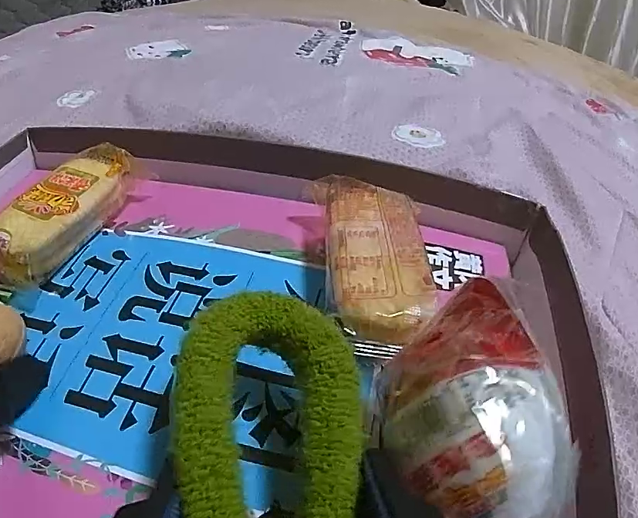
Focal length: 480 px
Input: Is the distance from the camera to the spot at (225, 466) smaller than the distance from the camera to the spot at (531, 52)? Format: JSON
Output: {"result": true}
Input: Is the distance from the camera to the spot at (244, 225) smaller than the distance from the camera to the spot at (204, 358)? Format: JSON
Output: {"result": false}
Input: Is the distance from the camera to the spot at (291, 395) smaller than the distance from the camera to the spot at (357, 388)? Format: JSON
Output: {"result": false}
